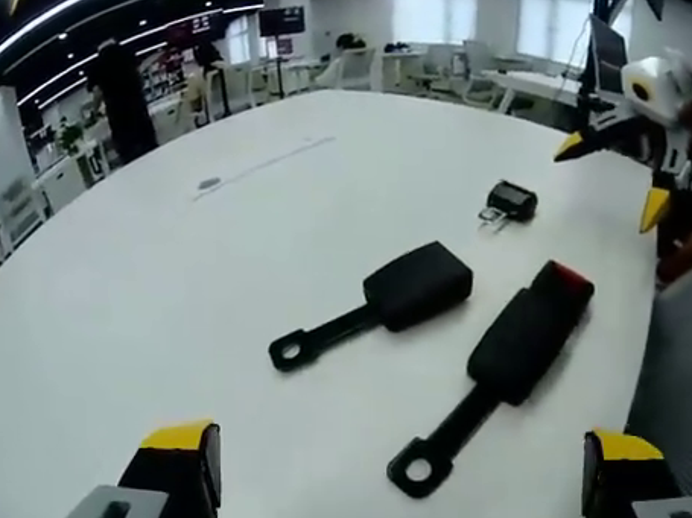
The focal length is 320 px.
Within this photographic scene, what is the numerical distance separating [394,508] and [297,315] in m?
0.156

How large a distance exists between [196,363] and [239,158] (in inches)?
15.91

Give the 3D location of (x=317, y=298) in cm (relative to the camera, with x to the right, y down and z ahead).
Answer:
(-2.3, 3.1, 25.8)

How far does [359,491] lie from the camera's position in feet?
0.472

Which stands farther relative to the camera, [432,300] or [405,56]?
[405,56]

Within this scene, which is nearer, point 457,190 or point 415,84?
point 457,190

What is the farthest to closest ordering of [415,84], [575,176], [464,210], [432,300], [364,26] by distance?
[364,26] → [415,84] → [575,176] → [464,210] → [432,300]

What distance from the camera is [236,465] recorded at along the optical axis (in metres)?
0.160

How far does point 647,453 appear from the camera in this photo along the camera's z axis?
0.053 m

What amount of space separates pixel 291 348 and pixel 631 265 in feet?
1.135

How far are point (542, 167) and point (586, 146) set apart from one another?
15.1cm

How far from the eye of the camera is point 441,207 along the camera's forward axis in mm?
345

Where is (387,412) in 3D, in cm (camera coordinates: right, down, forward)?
(2.3, 9.3, 17.9)

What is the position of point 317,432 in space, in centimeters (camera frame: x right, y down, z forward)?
(-2.1, 10.3, 17.5)

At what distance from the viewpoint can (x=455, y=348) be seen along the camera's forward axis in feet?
0.681

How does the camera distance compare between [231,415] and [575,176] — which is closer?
[231,415]

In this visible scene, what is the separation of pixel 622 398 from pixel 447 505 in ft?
0.476

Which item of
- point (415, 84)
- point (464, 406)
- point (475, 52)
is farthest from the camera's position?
point (415, 84)

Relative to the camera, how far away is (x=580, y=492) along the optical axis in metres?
0.112

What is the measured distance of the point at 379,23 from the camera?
4.297 metres

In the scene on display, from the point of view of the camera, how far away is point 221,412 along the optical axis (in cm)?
18.9

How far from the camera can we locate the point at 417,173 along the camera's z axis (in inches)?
16.32

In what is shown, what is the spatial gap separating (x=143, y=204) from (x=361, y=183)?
356 mm
